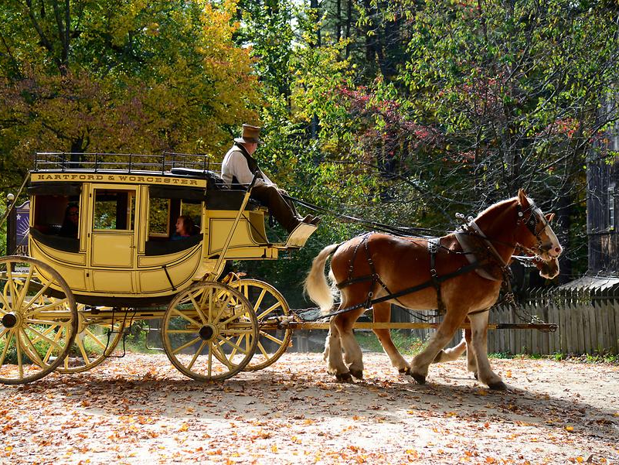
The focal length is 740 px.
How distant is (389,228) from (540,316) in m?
5.96

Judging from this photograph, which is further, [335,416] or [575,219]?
[575,219]

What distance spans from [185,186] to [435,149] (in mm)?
11706

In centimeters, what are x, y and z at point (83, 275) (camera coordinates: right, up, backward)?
(-277, -53, -905)

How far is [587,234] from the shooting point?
20.3m

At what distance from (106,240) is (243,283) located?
2384 millimetres

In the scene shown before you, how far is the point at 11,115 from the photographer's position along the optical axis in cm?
2110

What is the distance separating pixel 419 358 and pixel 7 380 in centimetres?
501

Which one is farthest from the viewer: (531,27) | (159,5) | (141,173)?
(159,5)

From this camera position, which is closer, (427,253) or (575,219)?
(427,253)

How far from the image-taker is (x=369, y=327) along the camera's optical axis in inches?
375

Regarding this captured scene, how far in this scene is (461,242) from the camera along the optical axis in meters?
9.14

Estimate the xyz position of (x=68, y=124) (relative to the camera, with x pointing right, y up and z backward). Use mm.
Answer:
(-6537, 2933, -20068)

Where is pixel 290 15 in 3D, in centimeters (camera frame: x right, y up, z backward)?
(-76, 849, -2910)

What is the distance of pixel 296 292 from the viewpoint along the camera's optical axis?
25169mm

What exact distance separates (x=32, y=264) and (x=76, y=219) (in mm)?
898

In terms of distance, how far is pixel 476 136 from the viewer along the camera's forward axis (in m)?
15.3

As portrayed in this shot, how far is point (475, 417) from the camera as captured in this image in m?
7.20

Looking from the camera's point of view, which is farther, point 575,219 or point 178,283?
point 575,219

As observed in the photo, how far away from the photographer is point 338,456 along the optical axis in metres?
5.69

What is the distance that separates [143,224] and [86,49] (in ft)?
57.1

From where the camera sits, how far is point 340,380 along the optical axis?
30.8 ft

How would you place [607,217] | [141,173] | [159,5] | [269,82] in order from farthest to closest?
[269,82]
[159,5]
[607,217]
[141,173]
